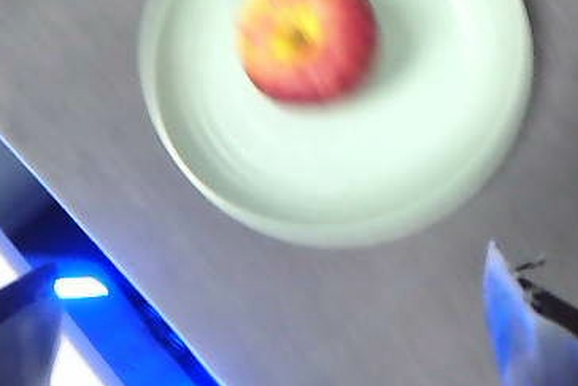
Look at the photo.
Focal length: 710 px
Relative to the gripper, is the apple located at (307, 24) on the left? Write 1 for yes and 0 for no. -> 0
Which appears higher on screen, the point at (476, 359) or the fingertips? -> the fingertips
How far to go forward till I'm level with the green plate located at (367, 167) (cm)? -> 23.9
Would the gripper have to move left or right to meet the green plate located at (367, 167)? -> right
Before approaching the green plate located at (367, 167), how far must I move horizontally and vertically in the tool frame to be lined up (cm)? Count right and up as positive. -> (4.8, -7.8)
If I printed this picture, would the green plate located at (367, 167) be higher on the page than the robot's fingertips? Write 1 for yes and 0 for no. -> 1
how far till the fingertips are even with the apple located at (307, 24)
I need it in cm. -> 21.2
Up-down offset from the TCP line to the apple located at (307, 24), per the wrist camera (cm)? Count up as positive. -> 0.5
